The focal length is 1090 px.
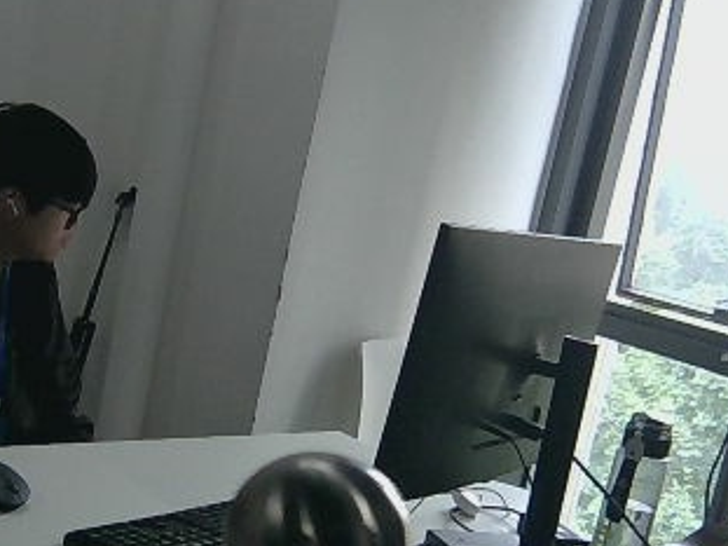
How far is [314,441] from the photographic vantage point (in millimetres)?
1888

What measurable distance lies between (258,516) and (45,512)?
127.1 centimetres

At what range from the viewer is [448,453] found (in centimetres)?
130.1

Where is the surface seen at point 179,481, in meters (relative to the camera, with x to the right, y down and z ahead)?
(-0.261, 0.296, 1.517)

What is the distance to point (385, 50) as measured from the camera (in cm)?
269.8

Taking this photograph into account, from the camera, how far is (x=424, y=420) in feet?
4.031

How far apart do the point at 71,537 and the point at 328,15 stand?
5.356 ft

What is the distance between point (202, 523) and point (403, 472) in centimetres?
26.9

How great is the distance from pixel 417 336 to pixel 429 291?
4.9cm

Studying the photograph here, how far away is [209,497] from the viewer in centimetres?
147.5

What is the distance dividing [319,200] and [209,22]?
1.777ft

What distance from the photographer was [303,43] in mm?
2596

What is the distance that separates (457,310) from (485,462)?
0.267m

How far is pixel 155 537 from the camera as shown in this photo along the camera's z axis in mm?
1230

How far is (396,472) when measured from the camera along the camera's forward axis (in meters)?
1.214

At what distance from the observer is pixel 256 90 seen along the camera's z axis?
105.40 inches

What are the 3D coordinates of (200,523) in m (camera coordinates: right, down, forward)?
(-0.200, 0.307, 1.309)

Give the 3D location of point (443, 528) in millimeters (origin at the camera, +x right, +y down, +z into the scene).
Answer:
(114, 368, 1577)
